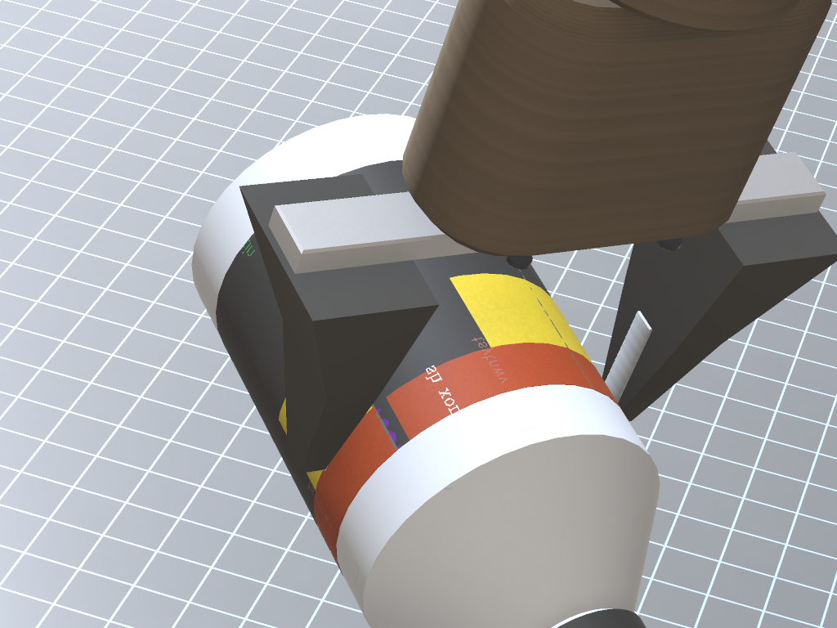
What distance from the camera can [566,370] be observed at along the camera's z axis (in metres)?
0.535

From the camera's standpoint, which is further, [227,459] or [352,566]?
[227,459]

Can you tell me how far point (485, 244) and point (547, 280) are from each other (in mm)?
611

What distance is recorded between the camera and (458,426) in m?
0.520

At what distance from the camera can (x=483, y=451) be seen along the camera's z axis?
20.29 inches

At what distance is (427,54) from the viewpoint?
4.090ft

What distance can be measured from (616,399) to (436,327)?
0.051m

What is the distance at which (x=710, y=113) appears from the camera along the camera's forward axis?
1.567 ft

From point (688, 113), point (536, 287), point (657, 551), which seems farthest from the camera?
point (657, 551)

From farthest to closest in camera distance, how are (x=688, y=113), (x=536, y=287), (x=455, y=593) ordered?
(x=536, y=287)
(x=455, y=593)
(x=688, y=113)

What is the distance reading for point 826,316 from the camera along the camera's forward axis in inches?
43.01

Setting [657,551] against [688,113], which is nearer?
[688,113]

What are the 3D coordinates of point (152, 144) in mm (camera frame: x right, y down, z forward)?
(-116, -74, 1150)

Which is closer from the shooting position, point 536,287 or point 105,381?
point 536,287

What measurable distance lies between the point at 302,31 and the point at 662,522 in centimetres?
38.5

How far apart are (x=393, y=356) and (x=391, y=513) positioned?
0.038 meters

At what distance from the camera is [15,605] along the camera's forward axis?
2.909ft

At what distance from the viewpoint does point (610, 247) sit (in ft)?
3.672

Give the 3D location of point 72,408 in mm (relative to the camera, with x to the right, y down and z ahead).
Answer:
(-129, 35, 983)

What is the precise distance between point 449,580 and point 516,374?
0.143 feet

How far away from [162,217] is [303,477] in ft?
1.850

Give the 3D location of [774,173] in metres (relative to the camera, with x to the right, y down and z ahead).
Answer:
(0.072, -0.028, 0.533)

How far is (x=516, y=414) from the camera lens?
52.1 cm
